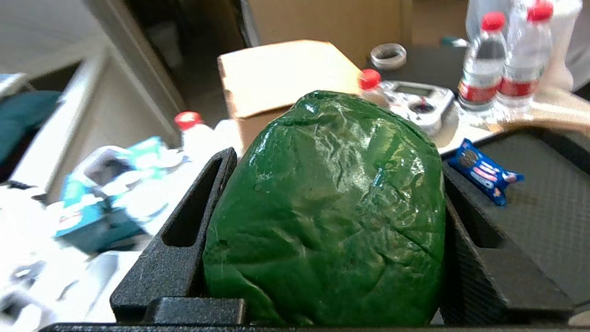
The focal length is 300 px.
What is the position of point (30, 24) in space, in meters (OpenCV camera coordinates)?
(-1.619, -0.858, 1.804)

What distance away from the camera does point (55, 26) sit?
184.7 centimetres

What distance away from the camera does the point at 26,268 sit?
54.1 cm

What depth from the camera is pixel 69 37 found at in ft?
6.244

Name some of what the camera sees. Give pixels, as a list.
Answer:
- cardboard box [281,73]
- small blue snack packet [484,170]

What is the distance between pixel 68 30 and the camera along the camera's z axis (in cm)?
188.1

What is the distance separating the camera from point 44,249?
59.0cm

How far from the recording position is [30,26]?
1805mm

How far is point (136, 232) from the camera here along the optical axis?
64.3 centimetres

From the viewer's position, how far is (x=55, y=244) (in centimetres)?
59.6
